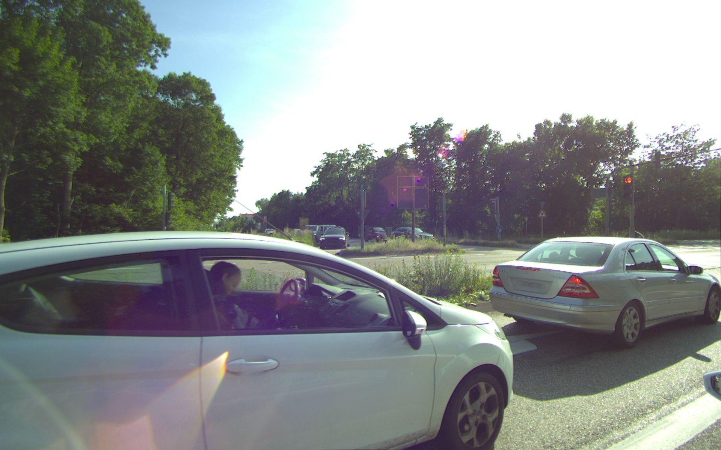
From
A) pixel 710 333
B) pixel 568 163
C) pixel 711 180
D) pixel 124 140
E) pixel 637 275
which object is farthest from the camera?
pixel 711 180

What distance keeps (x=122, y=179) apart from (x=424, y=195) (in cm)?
3969

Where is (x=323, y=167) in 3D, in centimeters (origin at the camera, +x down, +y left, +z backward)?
(-1123, 772, -7223)

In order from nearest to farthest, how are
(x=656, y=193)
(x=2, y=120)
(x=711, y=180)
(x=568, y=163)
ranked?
(x=2, y=120), (x=568, y=163), (x=711, y=180), (x=656, y=193)

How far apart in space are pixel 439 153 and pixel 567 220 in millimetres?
18015

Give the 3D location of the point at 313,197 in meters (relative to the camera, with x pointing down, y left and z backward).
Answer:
(-5.65, 9.55, -71.24)

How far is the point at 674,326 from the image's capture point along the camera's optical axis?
18.8 feet

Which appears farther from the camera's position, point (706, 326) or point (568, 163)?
point (568, 163)

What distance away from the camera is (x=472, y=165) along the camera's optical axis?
47358 millimetres

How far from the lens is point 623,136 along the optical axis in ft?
136

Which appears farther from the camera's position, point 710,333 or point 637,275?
point 710,333

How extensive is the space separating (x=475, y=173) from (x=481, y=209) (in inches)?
203

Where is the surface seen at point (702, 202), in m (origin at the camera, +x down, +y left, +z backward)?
(-3.10, -43.00, -46.87)

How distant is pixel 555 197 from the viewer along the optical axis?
4433 centimetres

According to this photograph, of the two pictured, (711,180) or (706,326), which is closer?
(706,326)

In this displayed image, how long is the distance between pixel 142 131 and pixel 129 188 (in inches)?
471

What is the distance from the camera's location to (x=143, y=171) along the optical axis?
39.2 m

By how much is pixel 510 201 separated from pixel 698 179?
21.8m

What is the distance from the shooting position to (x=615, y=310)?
15.3 ft

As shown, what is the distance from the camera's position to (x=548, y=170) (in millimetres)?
43346

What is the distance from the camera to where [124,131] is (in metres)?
37.7

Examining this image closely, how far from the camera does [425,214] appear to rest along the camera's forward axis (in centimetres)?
5064

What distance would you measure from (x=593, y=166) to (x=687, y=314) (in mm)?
43753
